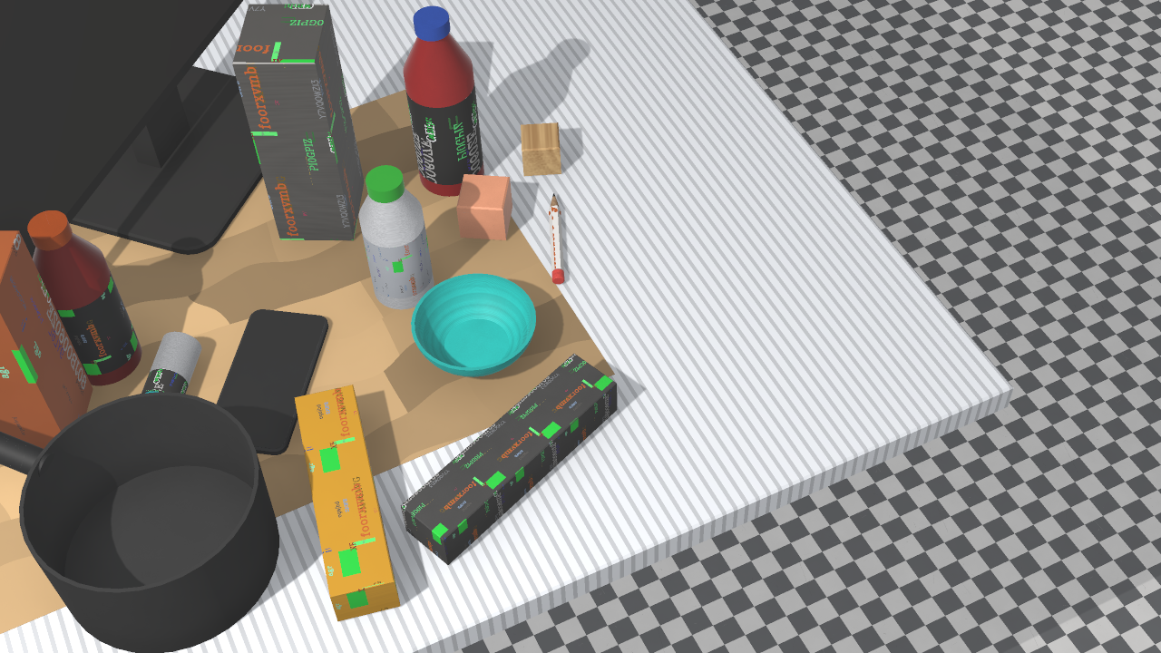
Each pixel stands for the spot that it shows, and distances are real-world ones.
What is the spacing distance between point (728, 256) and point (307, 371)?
0.378 meters

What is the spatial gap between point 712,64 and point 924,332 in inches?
14.85

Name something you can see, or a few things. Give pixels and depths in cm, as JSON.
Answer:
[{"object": "monitor", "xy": [112, 102], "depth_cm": 129.0}, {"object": "block", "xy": [484, 207], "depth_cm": 132.4}]

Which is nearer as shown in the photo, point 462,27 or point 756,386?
point 756,386

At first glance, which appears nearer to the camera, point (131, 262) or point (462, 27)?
point (131, 262)

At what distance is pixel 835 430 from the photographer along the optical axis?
121.4cm

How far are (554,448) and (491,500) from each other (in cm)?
7.0

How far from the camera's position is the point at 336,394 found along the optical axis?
120.4cm

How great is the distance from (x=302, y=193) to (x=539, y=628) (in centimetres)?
97.9

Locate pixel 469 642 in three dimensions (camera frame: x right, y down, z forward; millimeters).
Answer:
(-83, 236, 1132)

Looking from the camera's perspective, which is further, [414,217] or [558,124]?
[558,124]

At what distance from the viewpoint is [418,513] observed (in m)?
1.132

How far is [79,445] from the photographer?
1139 mm

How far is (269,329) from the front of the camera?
1.287 metres

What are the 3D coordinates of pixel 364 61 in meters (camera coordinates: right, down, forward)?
(-0.216, -0.264, 1.513)

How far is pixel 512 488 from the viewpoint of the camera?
116.1 cm

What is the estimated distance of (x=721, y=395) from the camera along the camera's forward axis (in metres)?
1.239

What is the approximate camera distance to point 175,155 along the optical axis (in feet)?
4.662
